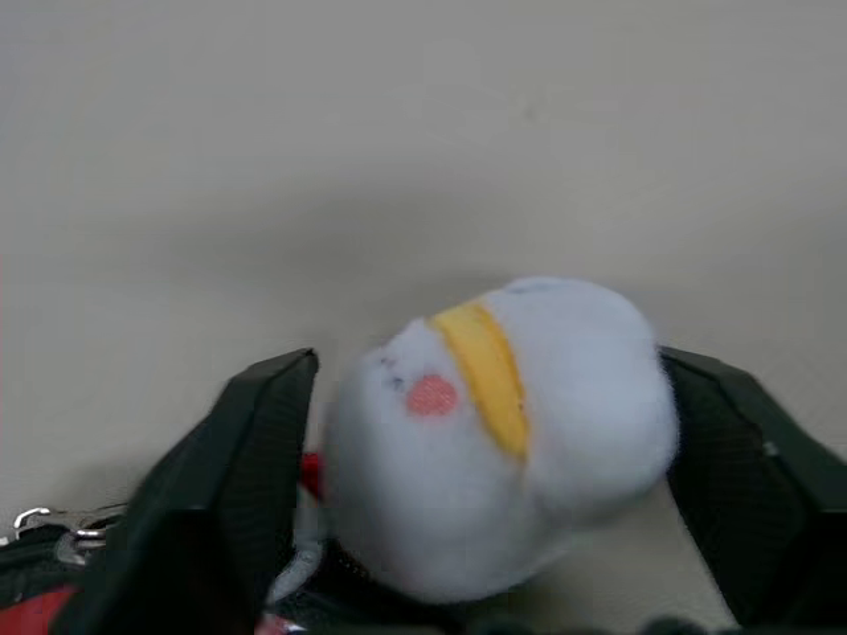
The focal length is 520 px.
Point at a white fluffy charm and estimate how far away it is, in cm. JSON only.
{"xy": [495, 429], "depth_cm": 7.6}
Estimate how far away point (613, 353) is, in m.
0.08
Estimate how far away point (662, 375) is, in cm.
8.5
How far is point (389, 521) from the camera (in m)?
0.08
